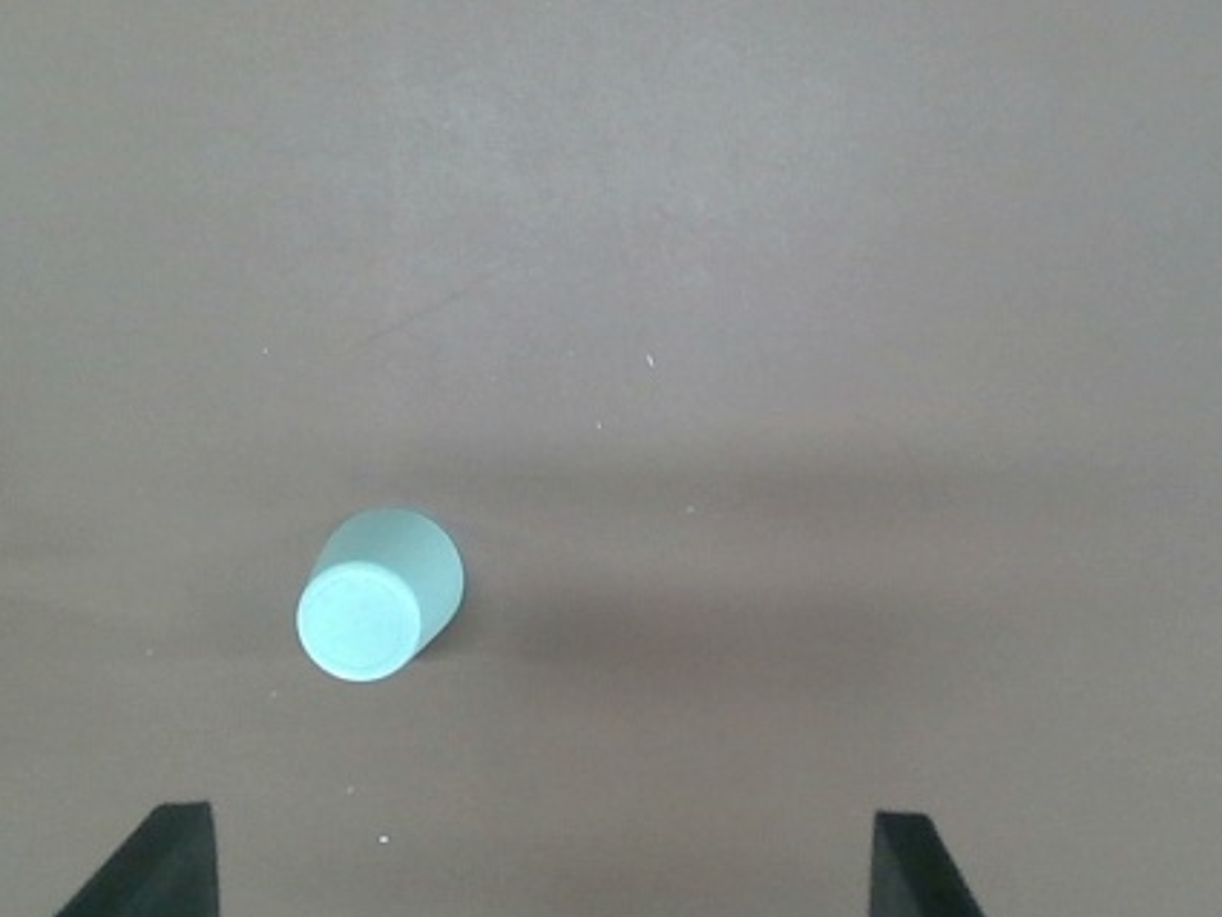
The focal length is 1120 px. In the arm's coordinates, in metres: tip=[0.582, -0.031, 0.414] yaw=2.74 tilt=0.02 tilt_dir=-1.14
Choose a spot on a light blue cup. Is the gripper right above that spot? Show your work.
Light blue cup: pixel (380, 599)
Going straight down, the gripper lands at: (612, 466)
Error right in the image ≈ -0.103 m
Error up in the image ≈ -0.048 m
Image right, in the arm's axes = (cos(yaw), sin(yaw)) = (cos(2.74), sin(2.74)) = (-0.920, 0.391)
Image up, in the arm's axes = (-sin(yaw), cos(yaw)) = (-0.391, -0.920)
Move = error right · image right + error up · image up = -0.103 · (-0.920, 0.391) + (-0.048) · (-0.391, -0.920) = (0.114, 0.004) m
Goal = tip + move = (0.582, -0.031) + (0.114, 0.004) = (0.696, -0.027) m
Length of the move = √(0.114² + 0.004²) = 0.114 m
Lined up (within 0.02 m)? 0.114 ≥ 0.02, so no
